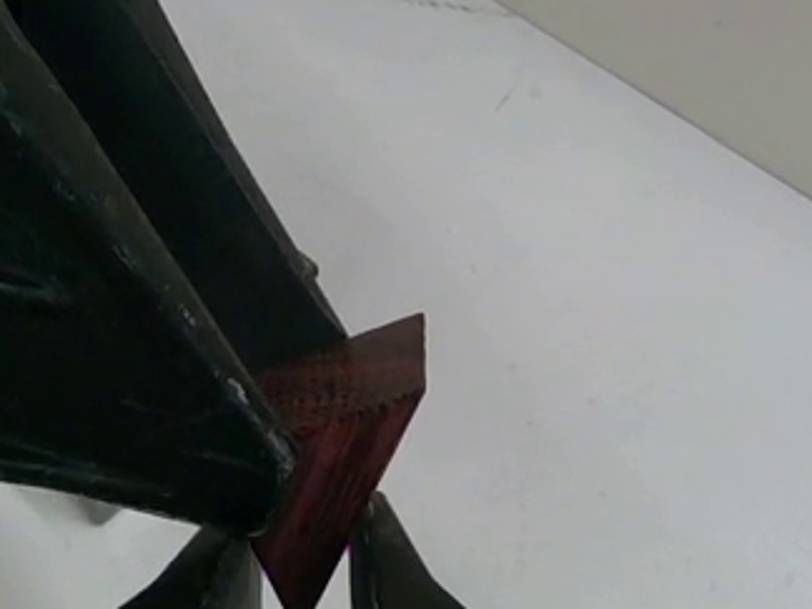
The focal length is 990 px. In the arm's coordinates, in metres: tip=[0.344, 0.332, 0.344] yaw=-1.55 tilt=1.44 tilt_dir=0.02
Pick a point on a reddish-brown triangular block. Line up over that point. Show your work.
Reddish-brown triangular block: at (347, 399)
Where the gripper would land: (308, 516)
Gap right in the image ≈ 0.006 m
Gap up in the image ≈ 0.006 m
Image right, in the arm's axes = (cos(yaw), sin(yaw)) = (cos(-1.55), sin(-1.55)) = (0.021, -1.000)
Image up, in the arm's axes = (-sin(yaw), cos(yaw)) = (1.000, 0.021)
Move = gap right × image right + gap up × image up = 0.006 × (0.021, -1.000) + 0.006 × (1.000, 0.021) = (0.006, -0.006) m
Target = tip + move = (0.344, 0.332) + (0.006, -0.006) = (0.350, 0.326) m
Distance to move = √(0.006² + (-0.006)²) = 0.008 m
Lined up before the move (within 0.02 m)? 0.008 < 0.02, so yes
